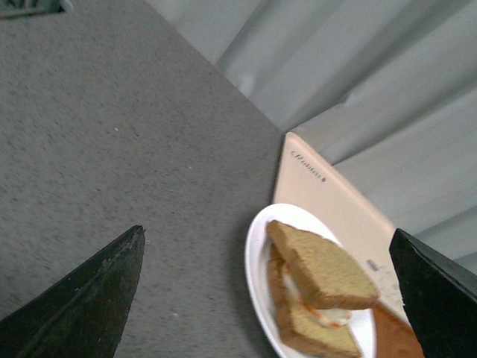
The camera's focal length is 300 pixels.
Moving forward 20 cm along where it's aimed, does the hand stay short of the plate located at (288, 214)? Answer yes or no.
yes
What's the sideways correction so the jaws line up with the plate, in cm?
6.0 cm right
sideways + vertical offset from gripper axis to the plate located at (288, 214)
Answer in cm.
6.0 cm right, then 17.8 cm down
